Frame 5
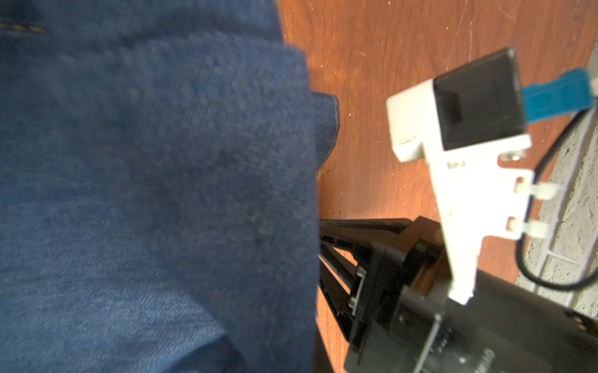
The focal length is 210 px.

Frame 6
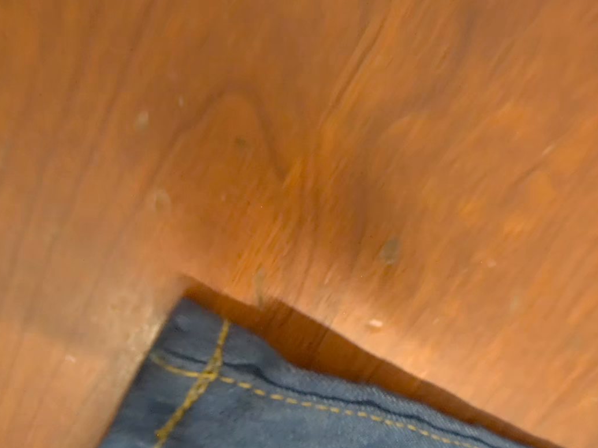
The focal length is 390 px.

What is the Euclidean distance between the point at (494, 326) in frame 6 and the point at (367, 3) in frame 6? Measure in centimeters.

8.8 centimetres

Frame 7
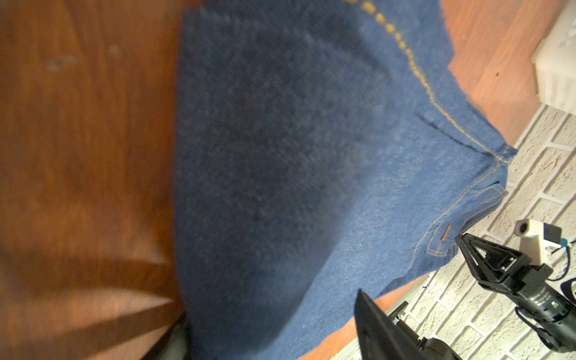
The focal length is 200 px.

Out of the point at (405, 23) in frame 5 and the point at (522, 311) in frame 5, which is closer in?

the point at (522, 311) in frame 5

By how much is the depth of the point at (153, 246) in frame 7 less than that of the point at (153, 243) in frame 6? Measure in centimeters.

2.8 centimetres

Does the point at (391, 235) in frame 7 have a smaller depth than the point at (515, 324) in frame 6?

no

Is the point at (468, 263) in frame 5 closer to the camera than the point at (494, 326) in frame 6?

yes

